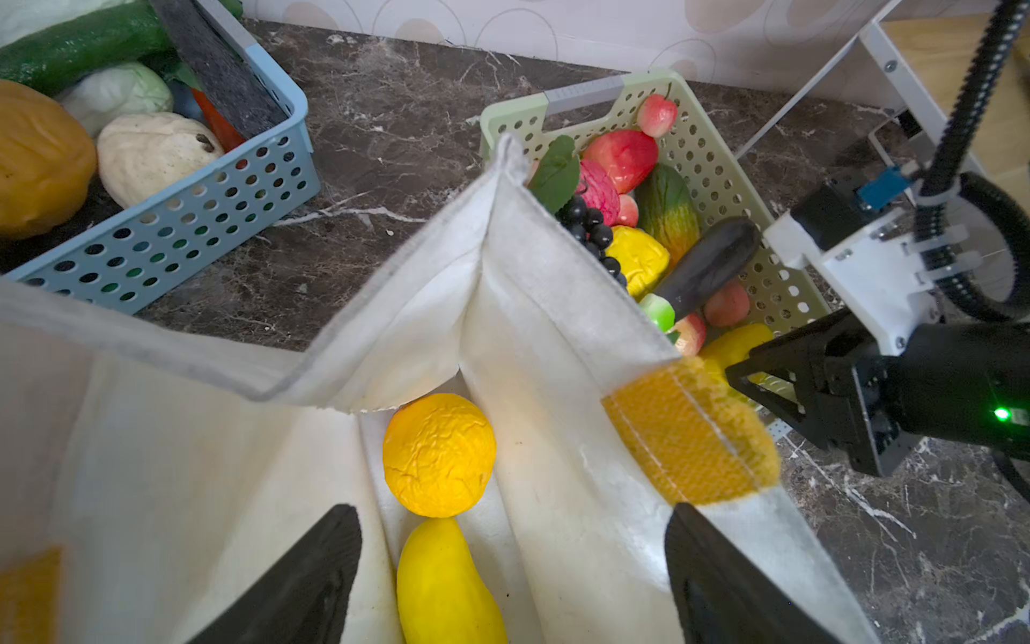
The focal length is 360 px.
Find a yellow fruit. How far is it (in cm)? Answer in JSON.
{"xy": [438, 446], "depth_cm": 21.2}
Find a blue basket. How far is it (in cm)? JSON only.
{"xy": [123, 262], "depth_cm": 22.2}
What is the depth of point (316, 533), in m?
0.080
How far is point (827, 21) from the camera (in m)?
0.440
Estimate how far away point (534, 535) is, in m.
0.242
